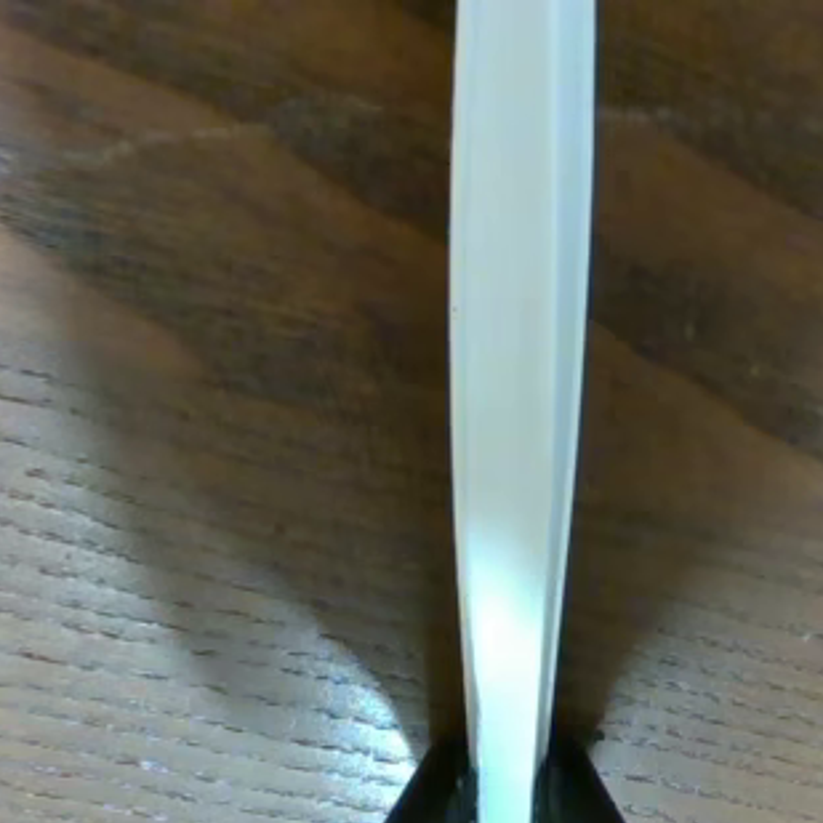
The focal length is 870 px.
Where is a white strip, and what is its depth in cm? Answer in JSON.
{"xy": [526, 214], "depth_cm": 6.5}
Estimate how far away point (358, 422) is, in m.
0.075
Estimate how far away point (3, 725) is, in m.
0.091
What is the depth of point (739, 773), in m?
0.099
